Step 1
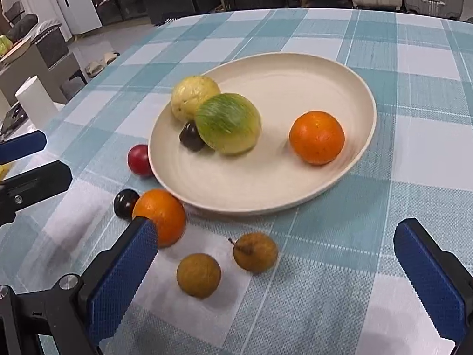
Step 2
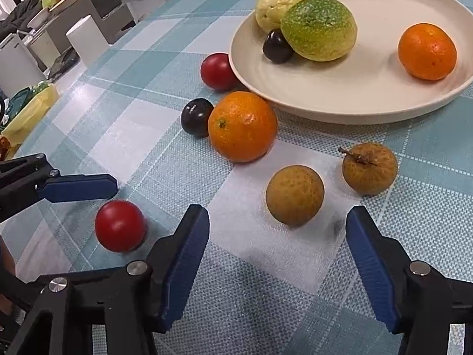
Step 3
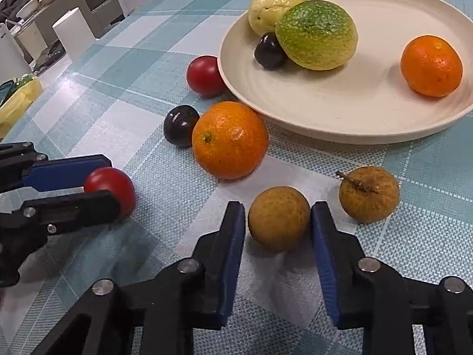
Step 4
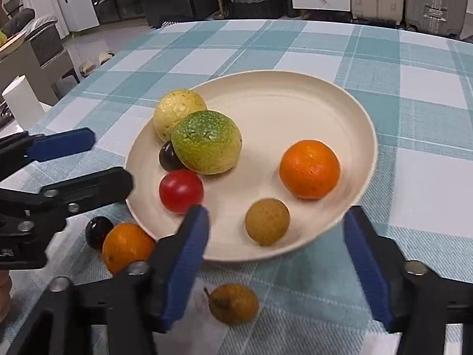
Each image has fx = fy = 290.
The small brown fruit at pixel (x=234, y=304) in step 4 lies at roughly 0.129 meters from the camera.
